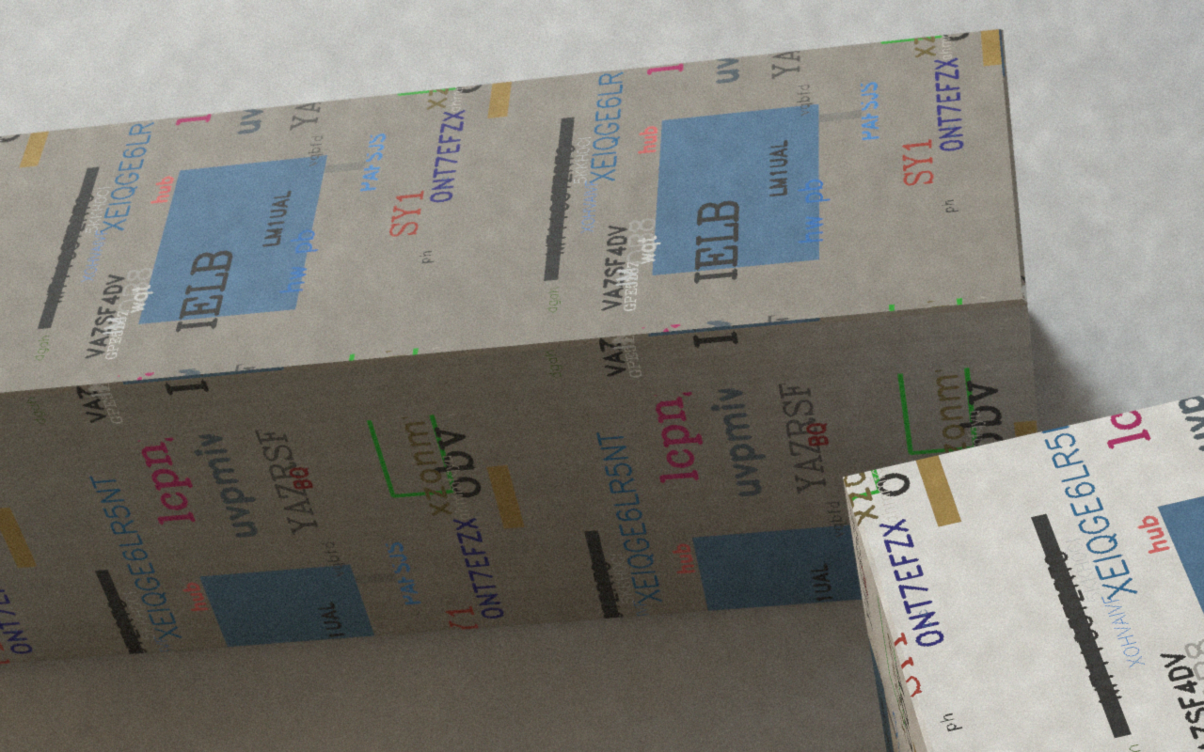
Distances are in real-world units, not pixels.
(1) Compute the norm of the vector from the spot at 1100,324 to the spot at 1090,555.
Solution: 15.8 centimeters.
(2) Is the spot at 1090,555 more remote from the camera than the spot at 176,523?
Solution: No.
(3) If you measured from the camera, how much farther would the spot at 1100,324 be than the spot at 393,352?
Solution: 7.9 centimeters.
